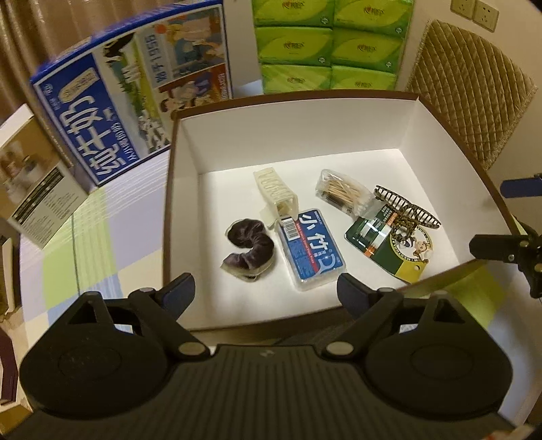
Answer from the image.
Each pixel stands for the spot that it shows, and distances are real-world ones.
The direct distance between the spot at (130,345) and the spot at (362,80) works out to 510 mm.
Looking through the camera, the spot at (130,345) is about 53 mm away.
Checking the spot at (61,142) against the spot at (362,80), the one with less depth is the spot at (61,142).
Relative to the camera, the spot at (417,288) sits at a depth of 157 mm.
